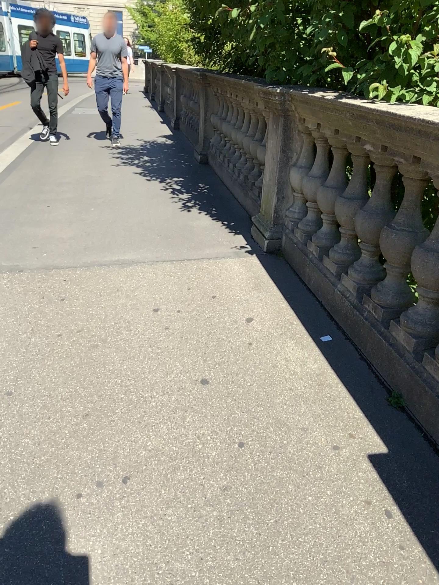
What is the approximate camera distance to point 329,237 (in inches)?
110

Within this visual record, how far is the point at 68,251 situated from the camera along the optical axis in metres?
3.42

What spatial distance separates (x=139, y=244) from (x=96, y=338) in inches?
50.9

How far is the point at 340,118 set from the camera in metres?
2.30

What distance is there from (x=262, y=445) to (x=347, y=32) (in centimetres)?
231

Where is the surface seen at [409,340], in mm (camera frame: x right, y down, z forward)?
(750, 197, 1935)

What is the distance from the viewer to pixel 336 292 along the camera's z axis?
251 cm

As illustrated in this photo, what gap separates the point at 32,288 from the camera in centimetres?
285

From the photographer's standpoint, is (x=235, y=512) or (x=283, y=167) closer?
(x=235, y=512)

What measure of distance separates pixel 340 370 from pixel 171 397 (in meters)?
0.76

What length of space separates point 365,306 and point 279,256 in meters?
1.12

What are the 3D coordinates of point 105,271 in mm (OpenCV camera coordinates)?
(-730, -120, 3088)

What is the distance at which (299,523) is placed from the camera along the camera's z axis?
1445mm

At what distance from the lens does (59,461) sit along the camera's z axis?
164 cm

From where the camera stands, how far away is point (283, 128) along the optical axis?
3.25 metres

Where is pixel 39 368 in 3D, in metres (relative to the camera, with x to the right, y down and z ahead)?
(-0.79, 0.34, 2.13)

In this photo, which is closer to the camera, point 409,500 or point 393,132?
point 409,500

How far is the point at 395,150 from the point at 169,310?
54.0 inches

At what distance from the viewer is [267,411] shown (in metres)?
1.90

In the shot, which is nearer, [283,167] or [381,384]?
[381,384]

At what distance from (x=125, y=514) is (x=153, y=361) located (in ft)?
2.69

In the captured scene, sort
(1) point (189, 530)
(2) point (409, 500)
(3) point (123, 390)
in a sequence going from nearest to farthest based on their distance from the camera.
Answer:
(1) point (189, 530)
(2) point (409, 500)
(3) point (123, 390)

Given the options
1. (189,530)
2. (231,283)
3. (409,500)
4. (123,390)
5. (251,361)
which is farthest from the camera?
(231,283)
